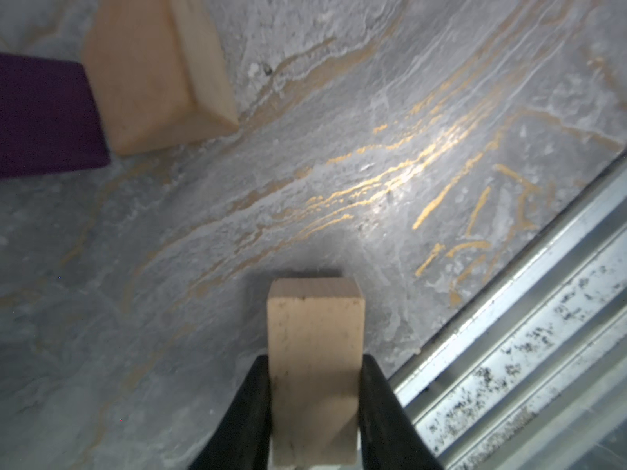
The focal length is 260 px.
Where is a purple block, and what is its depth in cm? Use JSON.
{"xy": [23, 121], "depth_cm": 6.9}
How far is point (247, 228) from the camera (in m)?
0.091
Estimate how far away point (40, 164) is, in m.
0.071
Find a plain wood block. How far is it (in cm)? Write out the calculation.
Position in the image: (316, 309)
Endpoints: (270, 372), (360, 371)
Span in the image = √((360 − 270)² + (372 − 371)²) = 90 px
Physical span ≈ 2.8 cm
Distance from the camera = focal length × physical span / span in the image = 260 × 2.8 / 90 = 8.1 cm
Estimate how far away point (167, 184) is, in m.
0.087
